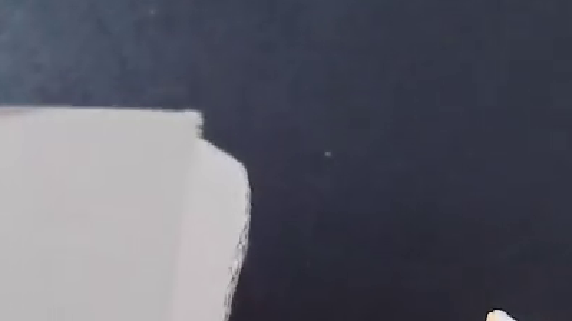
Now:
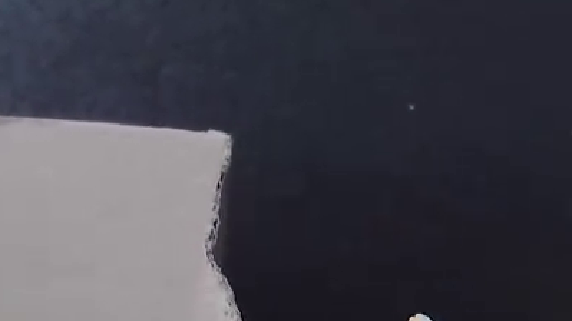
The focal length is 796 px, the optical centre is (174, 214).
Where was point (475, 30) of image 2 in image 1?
[381, 90]
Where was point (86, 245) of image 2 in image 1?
[77, 197]
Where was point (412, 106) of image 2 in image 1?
[329, 151]
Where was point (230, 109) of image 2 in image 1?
hidden
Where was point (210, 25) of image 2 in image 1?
[163, 93]
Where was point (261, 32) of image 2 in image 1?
[206, 98]
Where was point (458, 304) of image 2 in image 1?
[372, 305]
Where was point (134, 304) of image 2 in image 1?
[114, 239]
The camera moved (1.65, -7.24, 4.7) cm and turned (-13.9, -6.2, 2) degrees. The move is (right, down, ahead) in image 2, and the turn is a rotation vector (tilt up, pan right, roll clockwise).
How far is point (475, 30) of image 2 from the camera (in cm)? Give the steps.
In image 1: (381, 90)
Lens distortion: too large to triangulate
Depth by eye: about 26.1 cm
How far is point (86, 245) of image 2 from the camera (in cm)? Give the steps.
In image 1: (77, 197)
Lens distortion: small
Without the rotation = (77, 197) rotated by (13.9, 6.2, -2) degrees = (158, 2)
Disparity in y = 2 - 245 = -243 px
Pixels from centre = 2 - 214 = -212 px
Depth = (focal length * move down - pixels from centre * move ahead) / disparity = (796 * (-7.24) - (-212) * 4.7) / (-243) = (-5763.04 - (-996.4)) / (-243) = -4766.64 / (-243) = 19.6 cm
